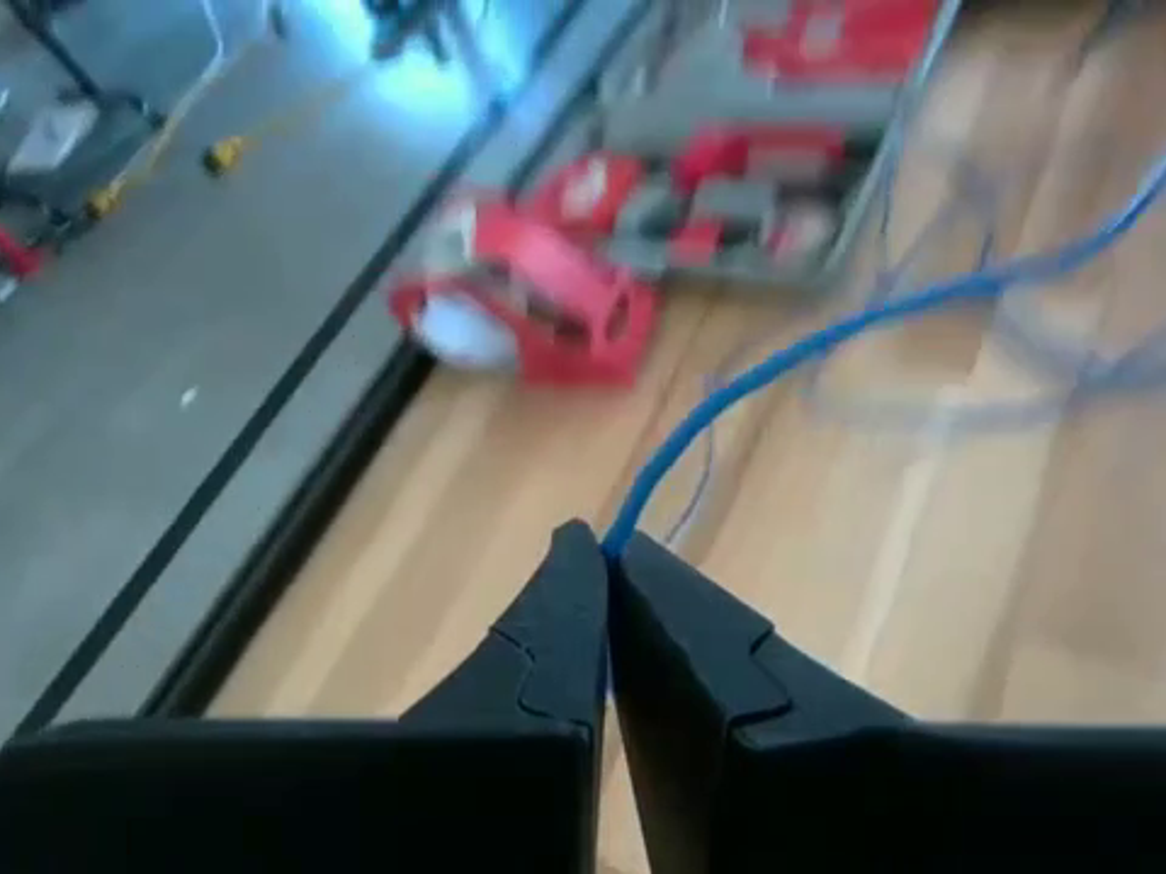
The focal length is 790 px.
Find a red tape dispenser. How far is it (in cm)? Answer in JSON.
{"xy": [518, 304], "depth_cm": 38.5}
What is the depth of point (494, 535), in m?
0.391
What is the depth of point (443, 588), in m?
0.388
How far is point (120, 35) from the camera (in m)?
3.597
